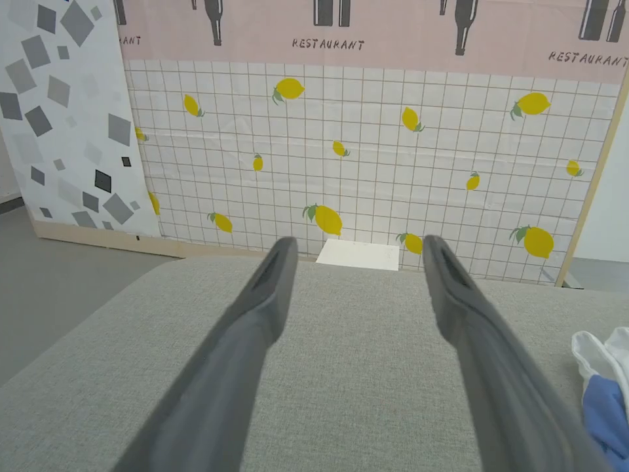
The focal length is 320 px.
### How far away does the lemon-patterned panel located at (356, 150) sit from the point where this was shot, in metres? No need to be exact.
~0.85 metres.

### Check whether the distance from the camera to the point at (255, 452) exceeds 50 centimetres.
No.

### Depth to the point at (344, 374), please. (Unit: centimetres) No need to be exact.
~26 centimetres.

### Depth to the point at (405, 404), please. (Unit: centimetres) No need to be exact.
~23 centimetres.

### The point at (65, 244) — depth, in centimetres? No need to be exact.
~129 centimetres.

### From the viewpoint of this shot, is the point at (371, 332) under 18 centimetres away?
No.

